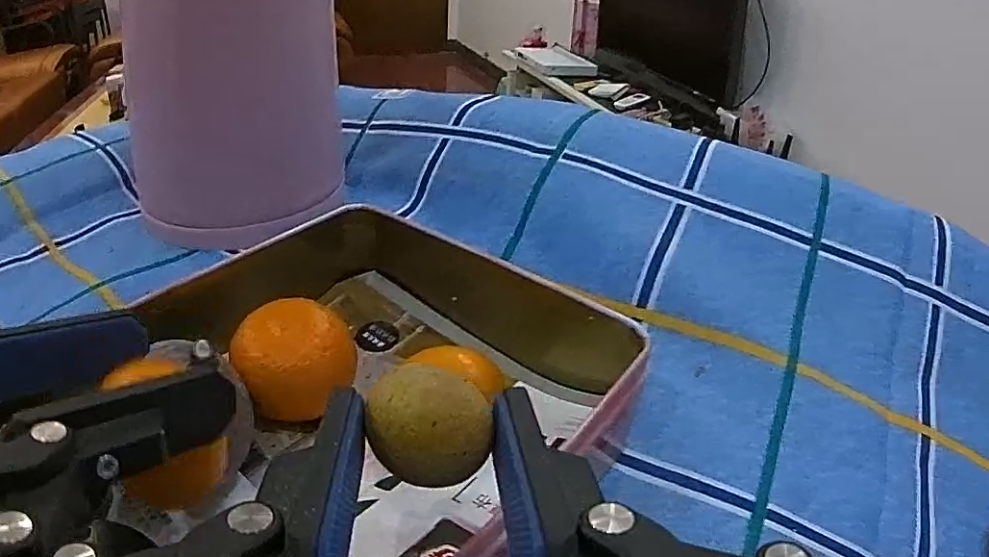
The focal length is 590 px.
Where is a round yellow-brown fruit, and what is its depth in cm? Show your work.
Pixel: (429, 421)
Edge pixels: (429, 367), (429, 487)
Size in pixels = 487 - 367 = 120 px
Actual size ≈ 2.4 cm
Depth = focal length * actual size / size in pixels = 590 * 2.4 / 120 = 11.8 cm
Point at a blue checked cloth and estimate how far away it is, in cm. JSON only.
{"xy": [861, 382], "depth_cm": 20.6}
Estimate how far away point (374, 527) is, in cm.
17.2
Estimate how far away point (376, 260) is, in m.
0.275
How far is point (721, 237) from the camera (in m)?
0.272
